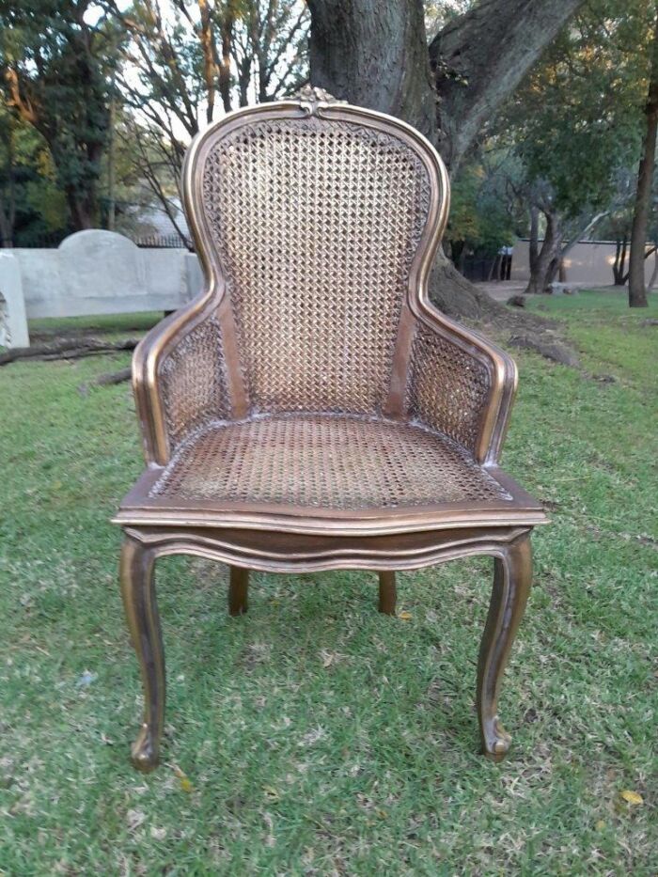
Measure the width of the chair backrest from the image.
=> 0.45 m
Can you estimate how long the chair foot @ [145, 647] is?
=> 0.33 m
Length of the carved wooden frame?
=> 0.96 m
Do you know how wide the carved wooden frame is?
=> 0.50 m
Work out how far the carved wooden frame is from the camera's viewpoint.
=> 1.28 m
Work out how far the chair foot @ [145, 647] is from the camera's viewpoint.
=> 1.39 m
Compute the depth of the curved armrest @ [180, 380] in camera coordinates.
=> 1.51 m
